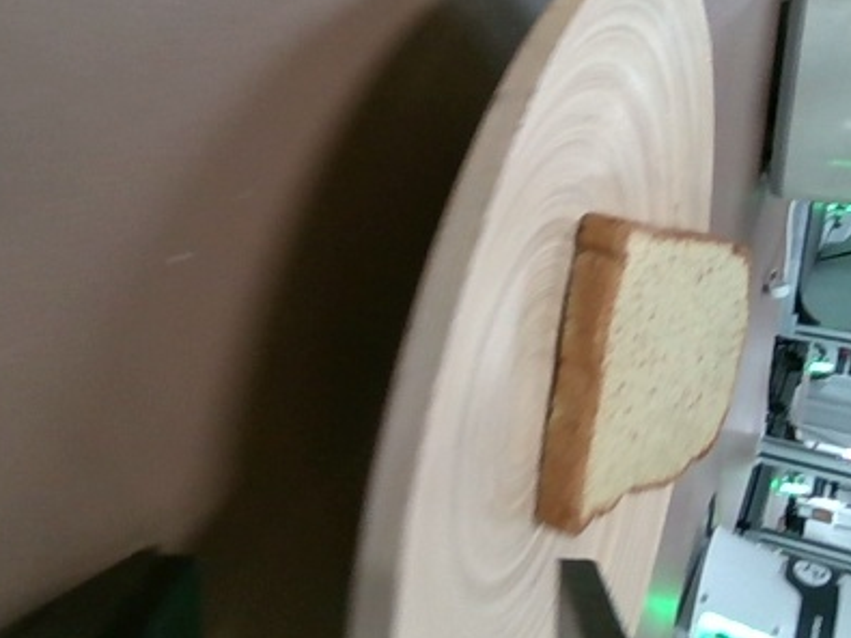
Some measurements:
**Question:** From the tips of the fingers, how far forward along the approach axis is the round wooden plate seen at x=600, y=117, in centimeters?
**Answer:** 8.5 cm

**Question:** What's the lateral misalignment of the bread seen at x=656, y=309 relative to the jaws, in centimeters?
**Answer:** right: 8.3 cm

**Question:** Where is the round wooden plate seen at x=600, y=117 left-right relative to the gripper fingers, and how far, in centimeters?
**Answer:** right: 5.9 cm

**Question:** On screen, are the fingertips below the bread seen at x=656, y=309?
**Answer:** yes

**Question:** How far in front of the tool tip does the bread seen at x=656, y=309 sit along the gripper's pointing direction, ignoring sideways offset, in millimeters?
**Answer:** 110 mm

